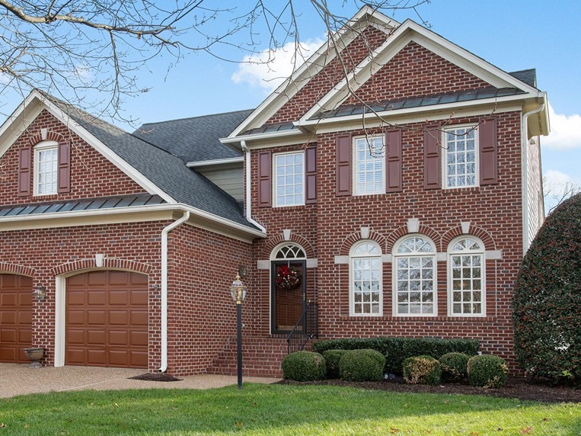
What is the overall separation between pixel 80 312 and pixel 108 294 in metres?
0.88

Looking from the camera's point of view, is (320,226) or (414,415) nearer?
(414,415)

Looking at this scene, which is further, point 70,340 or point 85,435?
point 70,340

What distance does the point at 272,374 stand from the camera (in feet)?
49.3

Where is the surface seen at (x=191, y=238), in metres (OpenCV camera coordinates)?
(-2.20, 0.47, 15.14)

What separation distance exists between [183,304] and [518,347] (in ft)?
22.5

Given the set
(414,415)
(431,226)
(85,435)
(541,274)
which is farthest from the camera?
(431,226)

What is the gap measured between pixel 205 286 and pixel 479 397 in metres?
6.74

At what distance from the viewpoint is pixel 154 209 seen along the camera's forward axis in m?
14.3

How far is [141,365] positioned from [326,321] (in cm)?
448

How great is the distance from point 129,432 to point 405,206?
32.2ft

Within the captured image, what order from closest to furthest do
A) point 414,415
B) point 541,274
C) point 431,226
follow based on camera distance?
point 414,415 < point 541,274 < point 431,226

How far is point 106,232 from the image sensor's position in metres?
15.2

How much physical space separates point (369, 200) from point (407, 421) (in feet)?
26.2

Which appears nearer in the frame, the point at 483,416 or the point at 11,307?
the point at 483,416

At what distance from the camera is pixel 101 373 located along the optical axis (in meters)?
14.2

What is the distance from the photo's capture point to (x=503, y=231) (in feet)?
50.1

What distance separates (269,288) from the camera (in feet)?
58.1

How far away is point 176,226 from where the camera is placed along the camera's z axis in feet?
47.1

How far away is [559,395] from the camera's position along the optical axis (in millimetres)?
11875

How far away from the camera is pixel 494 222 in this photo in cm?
1536

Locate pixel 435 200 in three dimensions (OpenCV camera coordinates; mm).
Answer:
(3319, -393, 15889)

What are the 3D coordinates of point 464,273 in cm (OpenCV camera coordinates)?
(387, 123, 1556)
